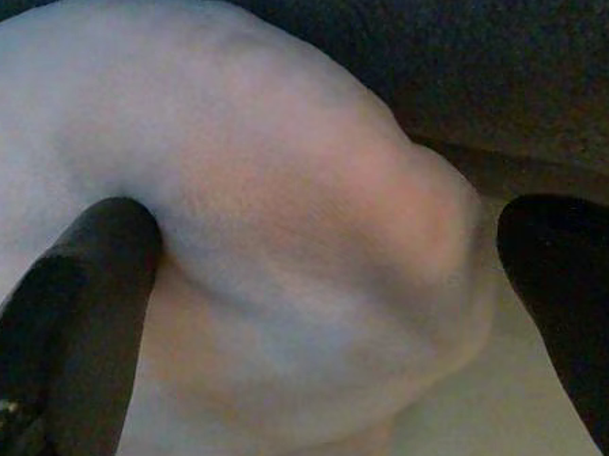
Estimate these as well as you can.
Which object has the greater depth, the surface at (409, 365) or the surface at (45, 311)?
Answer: surface at (409, 365)
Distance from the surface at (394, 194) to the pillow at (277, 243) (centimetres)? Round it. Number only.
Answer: 2
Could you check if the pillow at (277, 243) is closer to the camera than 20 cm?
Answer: Yes
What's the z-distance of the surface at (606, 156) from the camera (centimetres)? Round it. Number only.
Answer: 10
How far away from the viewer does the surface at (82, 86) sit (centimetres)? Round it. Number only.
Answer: 9
